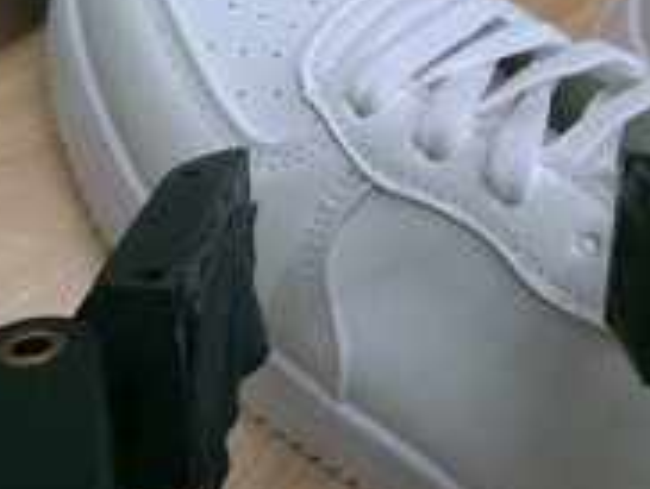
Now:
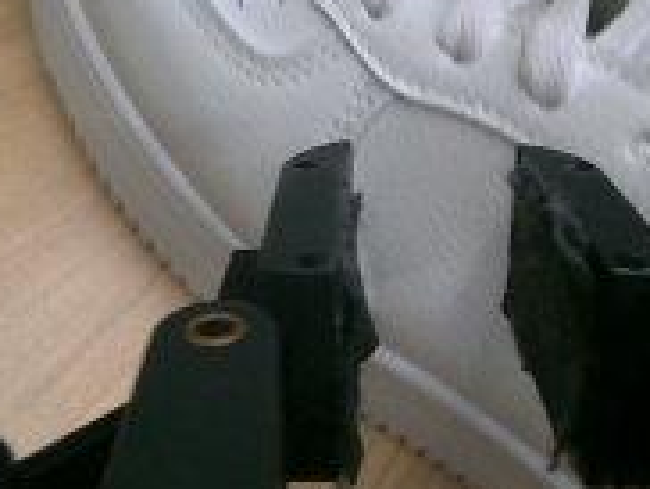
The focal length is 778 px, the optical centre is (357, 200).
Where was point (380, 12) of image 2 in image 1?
[364, 111]
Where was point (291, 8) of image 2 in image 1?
[286, 103]
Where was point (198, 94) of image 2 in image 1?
hidden
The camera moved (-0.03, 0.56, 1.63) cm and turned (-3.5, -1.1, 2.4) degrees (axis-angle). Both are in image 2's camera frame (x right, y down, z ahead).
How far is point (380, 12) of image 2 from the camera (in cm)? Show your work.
Same point in image 1: (364, 111)
Lens distortion: small
Without the rotation = (364, 111) rotated by (3.5, 1.1, -2.4) degrees = (374, 62)
Parallax in y = 62 − 12 = 50 px
Pixels from centre = 62 − 200 = -138 px
Depth = (focal length × move down − pixels from centre × move ahead) ÷ parallax = (778 × 0.56 − (-138) × 1.63) ÷ 50 = (435.68 − (-224.94)) ÷ 50 = 660.62 ÷ 50 = 13.2 cm
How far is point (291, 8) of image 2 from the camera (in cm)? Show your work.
Same point in image 1: (286, 103)
Lens distortion: small
Without the rotation = (286, 103) rotated by (3.5, 1.1, -2.4) degrees = (295, 57)
Parallax in y = 57 − 8 = 49 px
Pixels from centre = 57 − 200 = -143 px
Depth = (focal length × move down − pixels from centre × move ahead) ÷ parallax = (778 × 0.56 − (-143) × 1.63) ÷ 49 = (435.68 − (-233.09)) ÷ 49 = 668.77 ÷ 49 = 13.6 cm
